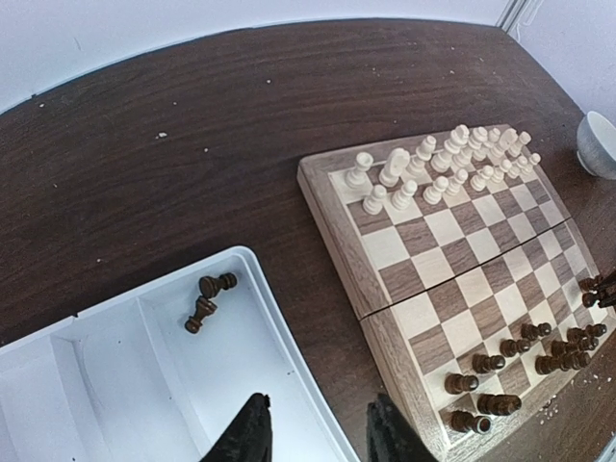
Is the point at (129, 246) further away from the camera than the point at (320, 417)? Return a boolean. true
What depth does the camera see the point at (333, 363) at? Reply in plain English. Somewhere near 23.2 cm.
Estimate depth: the point at (381, 179). Reply in plain English. Estimated at 27.1 cm.
Could you tell me how far apart the point at (381, 179) and the point at (310, 107) really are? Reply in plain English. My estimate is 13.1 cm.
